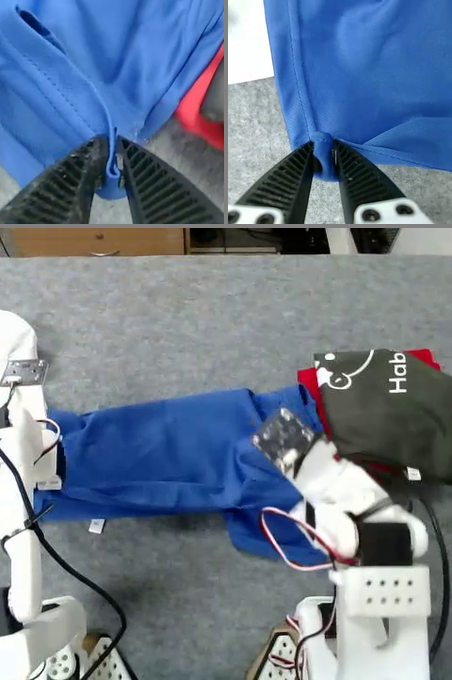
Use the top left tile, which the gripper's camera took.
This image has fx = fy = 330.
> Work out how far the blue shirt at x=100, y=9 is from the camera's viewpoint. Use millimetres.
185 millimetres
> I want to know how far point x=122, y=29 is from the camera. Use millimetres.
188 millimetres
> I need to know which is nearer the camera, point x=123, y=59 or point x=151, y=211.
point x=151, y=211
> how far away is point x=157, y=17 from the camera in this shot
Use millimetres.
195 millimetres
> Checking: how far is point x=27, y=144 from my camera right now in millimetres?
183 millimetres
